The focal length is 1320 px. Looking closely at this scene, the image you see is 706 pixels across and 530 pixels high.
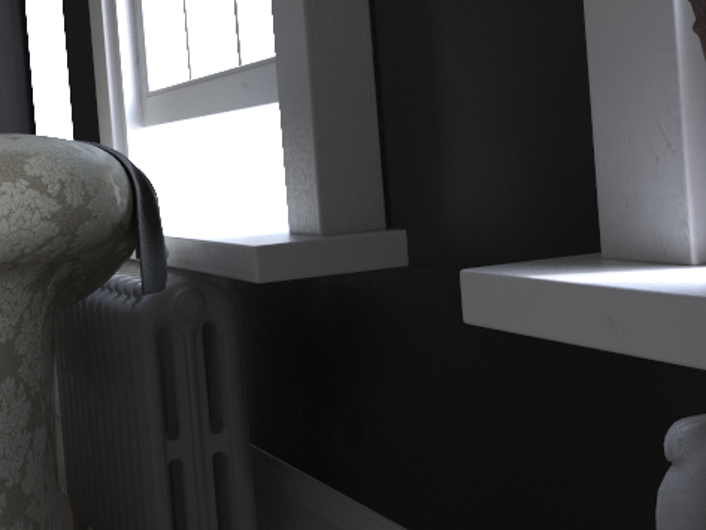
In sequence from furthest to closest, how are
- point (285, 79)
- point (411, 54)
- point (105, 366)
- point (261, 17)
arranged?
point (105, 366) → point (261, 17) → point (285, 79) → point (411, 54)

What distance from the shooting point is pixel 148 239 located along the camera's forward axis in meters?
2.36

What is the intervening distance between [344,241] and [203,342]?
0.79 meters

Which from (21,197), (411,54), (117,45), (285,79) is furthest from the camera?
(117,45)

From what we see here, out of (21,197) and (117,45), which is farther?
(117,45)

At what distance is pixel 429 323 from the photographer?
240 cm

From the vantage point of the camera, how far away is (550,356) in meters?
2.02

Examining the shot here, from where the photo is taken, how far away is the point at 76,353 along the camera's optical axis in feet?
11.5

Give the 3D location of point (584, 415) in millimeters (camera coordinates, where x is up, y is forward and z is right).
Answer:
(-220, 1947, 339)

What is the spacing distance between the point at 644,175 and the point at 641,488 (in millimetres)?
528

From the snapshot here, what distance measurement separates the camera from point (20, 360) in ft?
7.35

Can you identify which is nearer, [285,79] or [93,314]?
[285,79]

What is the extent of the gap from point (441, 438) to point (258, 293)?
39.0 inches

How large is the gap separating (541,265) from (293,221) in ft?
3.51

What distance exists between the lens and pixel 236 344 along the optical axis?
294 centimetres

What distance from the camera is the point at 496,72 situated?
6.81 feet

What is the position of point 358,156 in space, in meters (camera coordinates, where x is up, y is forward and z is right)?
(0.21, 2.49, 0.01)

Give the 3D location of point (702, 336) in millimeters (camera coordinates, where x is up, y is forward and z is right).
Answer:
(-64, 1187, 314)

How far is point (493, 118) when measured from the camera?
210 cm

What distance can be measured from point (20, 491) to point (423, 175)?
0.87 m

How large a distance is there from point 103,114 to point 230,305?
1347mm

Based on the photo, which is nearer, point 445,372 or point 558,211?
point 558,211

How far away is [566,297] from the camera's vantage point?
54.8 inches
